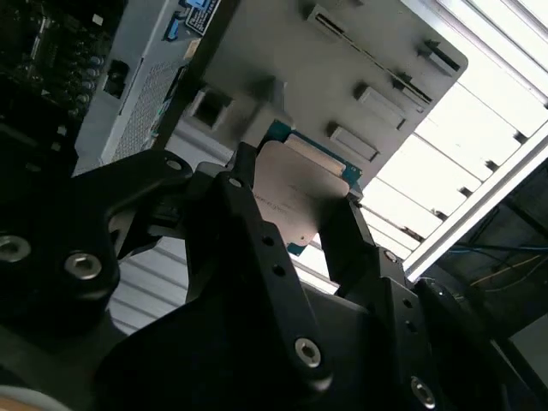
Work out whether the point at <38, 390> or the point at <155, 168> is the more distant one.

point at <155, 168>

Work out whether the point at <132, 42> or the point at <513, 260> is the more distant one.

point at <513, 260>

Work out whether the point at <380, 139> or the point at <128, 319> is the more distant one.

point at <128, 319>

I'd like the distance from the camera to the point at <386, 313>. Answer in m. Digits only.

0.086

